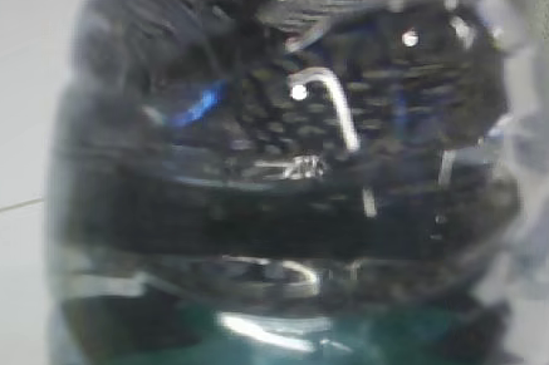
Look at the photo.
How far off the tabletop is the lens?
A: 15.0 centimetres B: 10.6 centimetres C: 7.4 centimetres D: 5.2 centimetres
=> A
